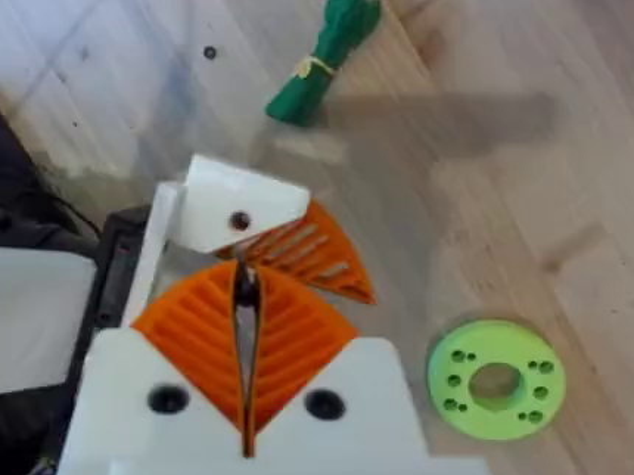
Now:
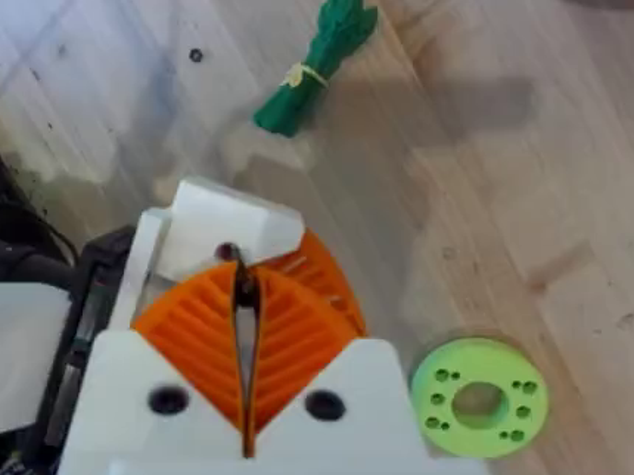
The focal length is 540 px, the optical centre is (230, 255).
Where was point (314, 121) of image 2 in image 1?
[324, 110]
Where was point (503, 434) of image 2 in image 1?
[521, 415]
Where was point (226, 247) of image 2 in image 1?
[238, 216]
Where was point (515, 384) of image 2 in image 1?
[531, 364]
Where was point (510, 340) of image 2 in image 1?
[525, 320]
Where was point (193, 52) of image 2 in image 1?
[207, 49]
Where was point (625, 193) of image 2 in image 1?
out of view
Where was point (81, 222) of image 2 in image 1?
[105, 215]
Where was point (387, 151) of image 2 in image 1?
[396, 137]
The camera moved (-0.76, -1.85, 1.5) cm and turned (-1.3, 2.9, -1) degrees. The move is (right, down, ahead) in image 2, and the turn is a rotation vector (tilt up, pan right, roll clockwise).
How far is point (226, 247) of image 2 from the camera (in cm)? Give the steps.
In image 1: (238, 216)
Lens distortion: small
Without the rotation = (238, 216) rotated by (1.3, -2.9, 1) degrees = (211, 204)
Parallax in y = 204 - 247 = -43 px
Pixels from centre = 204 - 255 = -51 px
Depth = (focal length × move down - pixels from centre × move ahead) / parallax = (540 × (-1.85) - (-51) × 1.5) / (-43) = (-999 - (-76.5)) / (-43) = -922.5 / (-43) = 21.5 cm
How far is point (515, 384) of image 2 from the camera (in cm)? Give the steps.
In image 1: (531, 364)
Lens distortion: small
Without the rotation = (531, 364) rotated by (1.3, -2.9, 1) degrees = (493, 353)
Parallax in y = 353 - 384 = -31 px
Pixels from centre = 353 - 255 = 98 px
Depth = (focal length × move down - pixels from centre × move ahead) / parallax = (540 × (-1.85) - 98 × 1.5) / (-31) = (-999 - 147) / (-31) = -1146 / (-31) = 37.0 cm
